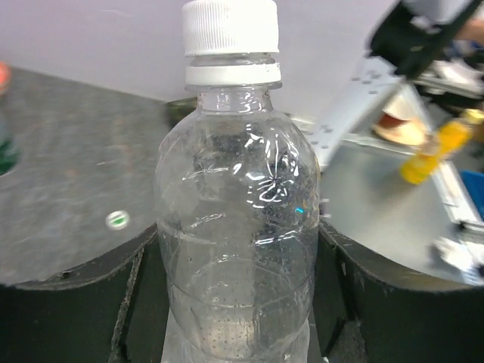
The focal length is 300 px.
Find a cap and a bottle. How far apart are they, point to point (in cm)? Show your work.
Cap: at (219, 26), depth ≈ 7.9 cm
Bottle: at (237, 193), depth ≈ 8.3 cm
Gap across the image ≈ 4.5 cm
Depth gap = 8.3 - 7.9 = 0.4 cm
Distance = √(gap across the image² + depth gap²) = √(4.5² + 0.4²) = 4.5 cm
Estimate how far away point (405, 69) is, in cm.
41.1
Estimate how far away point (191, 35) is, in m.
0.083
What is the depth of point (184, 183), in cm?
8.8
